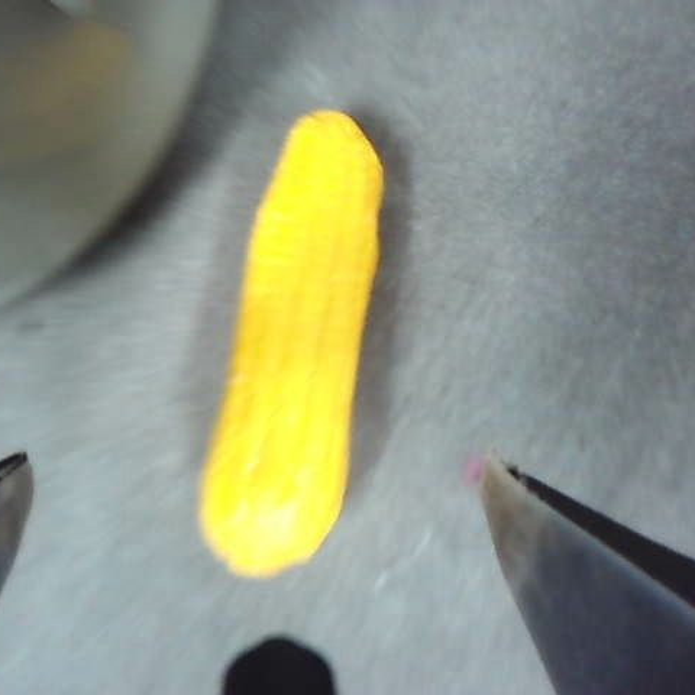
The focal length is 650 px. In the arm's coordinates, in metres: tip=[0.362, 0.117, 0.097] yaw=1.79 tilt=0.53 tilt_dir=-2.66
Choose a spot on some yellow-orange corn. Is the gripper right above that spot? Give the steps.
Yellow-orange corn: pixel (274, 484)
Where the gripper would land: (294, 463)
Error right in the image ≈ -0.005 m
Error up in the image ≈ -0.006 m
Image right, in the arm's axes = (cos(yaw), sin(yaw)) = (cos(1.79), sin(1.79)) = (-0.217, 0.976)
Image up, in the arm's axes = (-sin(yaw), cos(yaw)) = (-0.976, -0.217)
Move = error right × image right + error up × image up = -0.005 × (-0.217, 0.976) + (-0.006) × (-0.976, -0.217) = (0.007, -0.004) m
Target = tip + move = (0.362, 0.117) + (0.007, -0.004) = (0.369, 0.113) m
Length of the move = √(0.007² + (-0.004)²) = 0.008 m
Lined up (within 0.02 m)? 0.008 < 0.02, so yes
